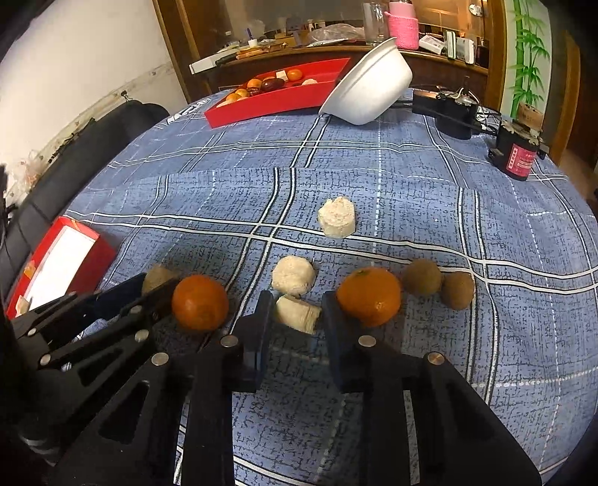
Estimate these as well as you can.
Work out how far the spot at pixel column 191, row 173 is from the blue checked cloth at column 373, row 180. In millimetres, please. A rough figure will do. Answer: It's about 181 mm.
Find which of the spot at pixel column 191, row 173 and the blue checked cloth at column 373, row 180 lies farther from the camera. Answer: I think the spot at pixel column 191, row 173.
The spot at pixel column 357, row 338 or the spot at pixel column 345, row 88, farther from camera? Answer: It would be the spot at pixel column 345, row 88.
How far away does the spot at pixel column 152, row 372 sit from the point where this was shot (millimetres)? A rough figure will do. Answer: It's 55 mm away.
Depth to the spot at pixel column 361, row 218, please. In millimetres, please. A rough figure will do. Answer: The depth is 160 mm.
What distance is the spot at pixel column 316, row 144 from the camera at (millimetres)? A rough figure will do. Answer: That's 239 mm.
